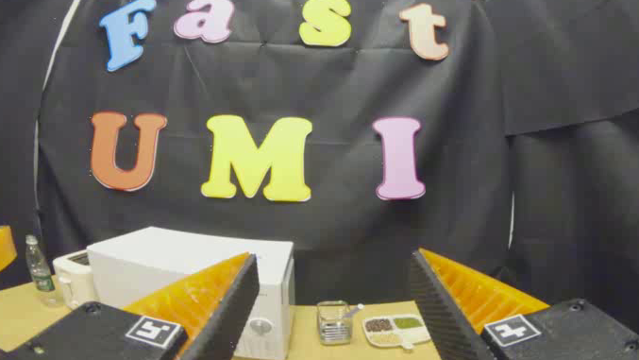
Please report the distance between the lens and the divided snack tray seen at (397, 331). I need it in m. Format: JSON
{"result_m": 0.660}
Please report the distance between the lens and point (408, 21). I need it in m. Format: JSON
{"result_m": 0.981}
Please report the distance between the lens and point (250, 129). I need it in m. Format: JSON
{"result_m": 0.963}
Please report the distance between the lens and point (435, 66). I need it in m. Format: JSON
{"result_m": 0.988}
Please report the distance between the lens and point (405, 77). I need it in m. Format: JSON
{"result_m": 0.984}
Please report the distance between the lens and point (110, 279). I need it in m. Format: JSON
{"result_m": 0.488}
